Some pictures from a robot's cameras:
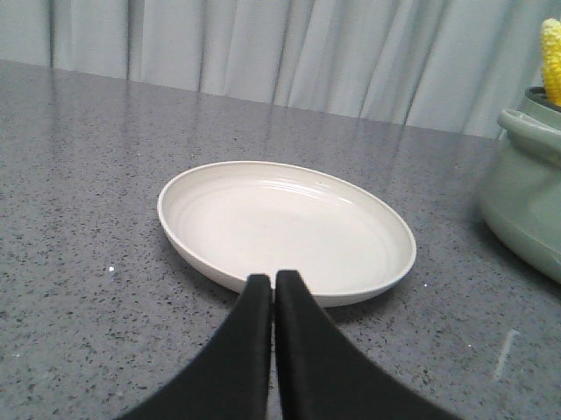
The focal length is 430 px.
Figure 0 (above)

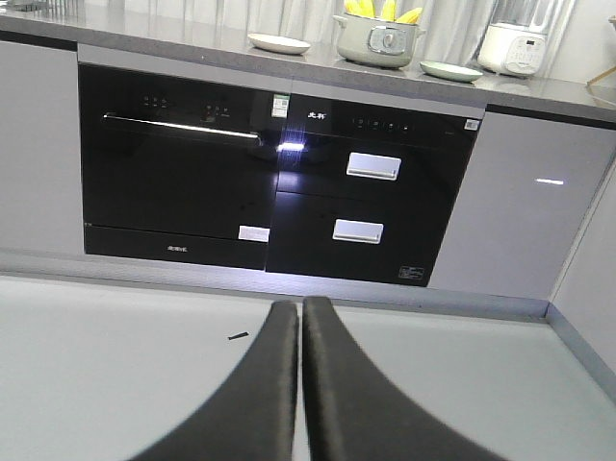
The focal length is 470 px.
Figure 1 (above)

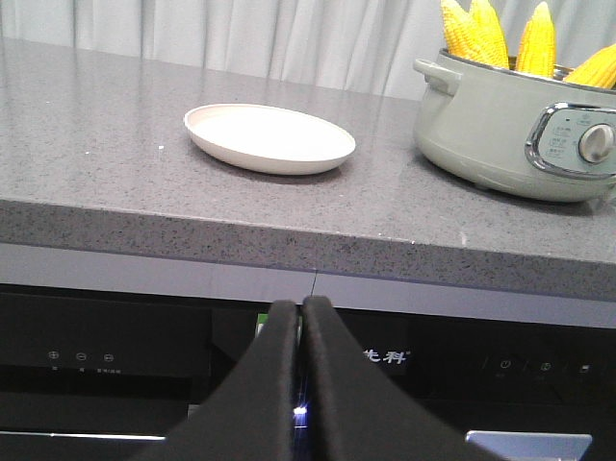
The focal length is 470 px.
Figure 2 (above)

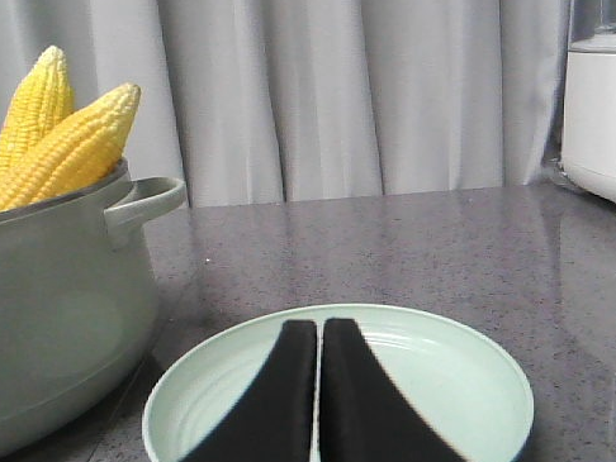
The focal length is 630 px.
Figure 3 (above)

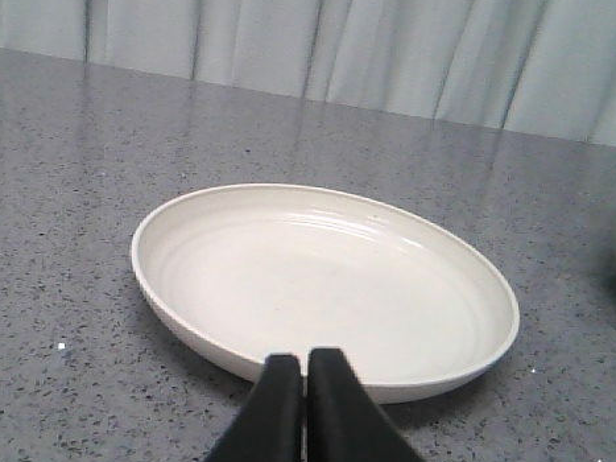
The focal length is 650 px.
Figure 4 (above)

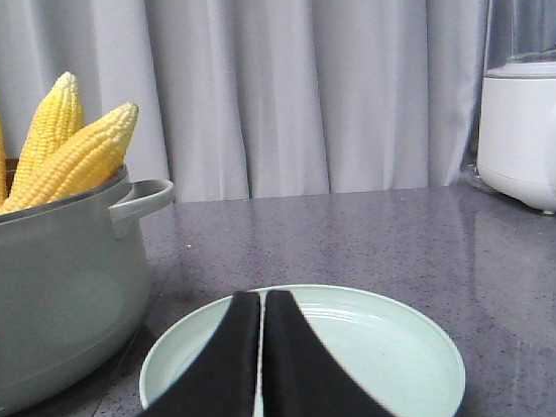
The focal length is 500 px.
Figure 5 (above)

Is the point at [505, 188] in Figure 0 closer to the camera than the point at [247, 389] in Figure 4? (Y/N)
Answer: N.
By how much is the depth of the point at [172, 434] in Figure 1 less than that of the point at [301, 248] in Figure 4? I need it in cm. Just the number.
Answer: 32.2
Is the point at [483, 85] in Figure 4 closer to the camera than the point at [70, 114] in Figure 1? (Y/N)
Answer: Y.
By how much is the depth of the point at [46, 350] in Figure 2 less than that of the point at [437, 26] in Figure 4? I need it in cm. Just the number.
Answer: 30.1
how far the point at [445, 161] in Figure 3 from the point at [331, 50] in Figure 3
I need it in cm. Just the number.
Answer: 20.3
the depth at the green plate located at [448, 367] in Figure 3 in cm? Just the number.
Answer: 36.6
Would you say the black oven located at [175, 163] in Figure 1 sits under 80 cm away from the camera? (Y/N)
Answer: N.
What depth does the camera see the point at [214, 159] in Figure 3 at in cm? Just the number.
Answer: 81.0
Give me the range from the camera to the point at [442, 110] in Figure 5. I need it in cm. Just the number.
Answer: 77.0
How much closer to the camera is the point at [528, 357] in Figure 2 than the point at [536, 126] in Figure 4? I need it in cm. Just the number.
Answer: 28.2
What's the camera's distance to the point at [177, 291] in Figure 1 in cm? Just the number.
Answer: 161.7
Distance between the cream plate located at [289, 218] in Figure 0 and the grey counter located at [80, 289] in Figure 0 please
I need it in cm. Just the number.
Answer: 17.3
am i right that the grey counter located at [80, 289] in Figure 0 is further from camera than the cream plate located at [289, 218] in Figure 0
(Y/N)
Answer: N.
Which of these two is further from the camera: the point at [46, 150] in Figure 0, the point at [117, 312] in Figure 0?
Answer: point at [46, 150] in Figure 0
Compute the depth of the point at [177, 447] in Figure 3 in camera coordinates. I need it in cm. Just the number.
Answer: 31.9
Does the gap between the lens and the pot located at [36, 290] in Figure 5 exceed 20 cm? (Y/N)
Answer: Y.
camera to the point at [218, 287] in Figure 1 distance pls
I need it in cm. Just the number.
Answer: 165.0
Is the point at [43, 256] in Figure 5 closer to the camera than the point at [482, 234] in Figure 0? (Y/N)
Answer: Y.
